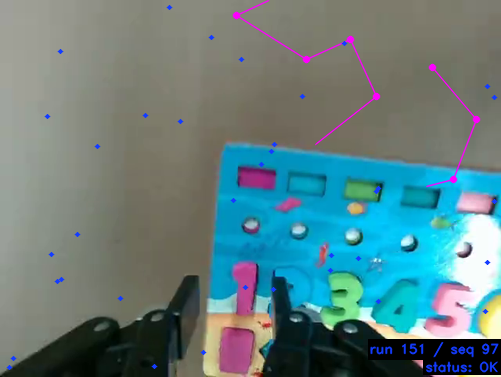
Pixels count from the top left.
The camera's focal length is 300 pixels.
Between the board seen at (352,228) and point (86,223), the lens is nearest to the board seen at (352,228).
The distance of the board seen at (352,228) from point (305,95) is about 8.9 centimeters.
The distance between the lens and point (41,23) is 18.9 centimeters.
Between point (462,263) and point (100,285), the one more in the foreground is point (462,263).
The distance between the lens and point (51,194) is 21.3 centimeters.
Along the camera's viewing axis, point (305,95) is 19.5 centimeters out.
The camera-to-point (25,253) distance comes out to 22.3 centimeters.
